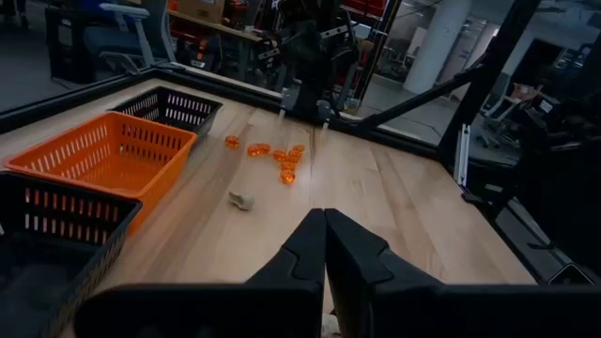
1. How far is the orange basket near [119, 156] from where the fingertips are? [centimetres]
37.5 cm
2. What's the lateral misalignment of the black basket near [63, 221] relative to the jaws? [centimetres]
Left: 21.6 cm
3. how far ahead along the gripper direction is the black basket near [63, 221]
[centimetres]
13.1 cm
